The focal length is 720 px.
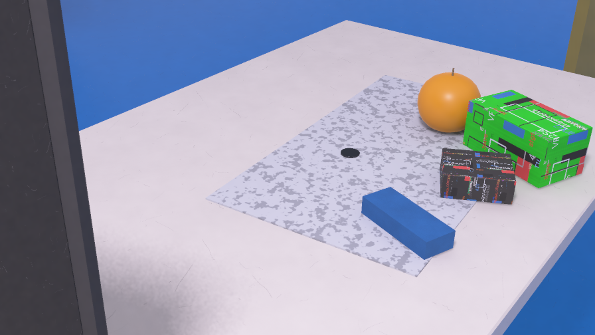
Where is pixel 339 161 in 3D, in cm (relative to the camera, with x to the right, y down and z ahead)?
(5.2, -0.8, 88.7)

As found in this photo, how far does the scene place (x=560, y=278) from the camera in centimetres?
177.8

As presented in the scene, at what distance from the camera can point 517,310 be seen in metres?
0.677

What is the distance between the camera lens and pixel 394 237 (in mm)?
742

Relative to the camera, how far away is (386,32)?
1340 millimetres

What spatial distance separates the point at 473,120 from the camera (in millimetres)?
905

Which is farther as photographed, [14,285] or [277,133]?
[277,133]

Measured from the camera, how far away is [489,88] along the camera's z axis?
1108 mm

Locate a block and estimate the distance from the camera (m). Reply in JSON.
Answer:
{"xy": [408, 223], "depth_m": 0.728}

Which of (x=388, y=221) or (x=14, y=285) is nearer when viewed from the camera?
(x=14, y=285)

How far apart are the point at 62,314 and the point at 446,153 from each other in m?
0.569

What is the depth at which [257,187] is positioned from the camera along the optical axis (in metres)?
0.827

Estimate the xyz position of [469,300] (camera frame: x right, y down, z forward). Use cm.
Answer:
(15.8, 12.2, 65.8)

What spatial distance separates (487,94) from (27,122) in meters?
0.880

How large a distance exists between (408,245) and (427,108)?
0.267 m

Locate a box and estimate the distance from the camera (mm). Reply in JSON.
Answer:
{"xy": [528, 136], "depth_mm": 831}

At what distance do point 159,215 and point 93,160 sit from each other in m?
0.159

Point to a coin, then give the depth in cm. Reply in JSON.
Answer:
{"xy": [350, 153], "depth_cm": 90.2}

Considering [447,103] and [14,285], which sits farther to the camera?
[447,103]

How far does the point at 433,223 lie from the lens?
72.9 centimetres
